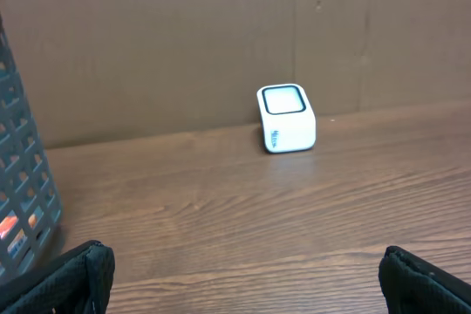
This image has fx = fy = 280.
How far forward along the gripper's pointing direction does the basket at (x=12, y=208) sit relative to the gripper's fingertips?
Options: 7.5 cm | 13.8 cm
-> 13.8 cm
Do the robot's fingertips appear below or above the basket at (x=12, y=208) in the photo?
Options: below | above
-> below
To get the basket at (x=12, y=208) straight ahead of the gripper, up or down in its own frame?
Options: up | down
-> down
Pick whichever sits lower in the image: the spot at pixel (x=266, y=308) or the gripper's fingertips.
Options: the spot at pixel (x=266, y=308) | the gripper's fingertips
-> the spot at pixel (x=266, y=308)
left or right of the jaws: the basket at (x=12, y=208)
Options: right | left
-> left
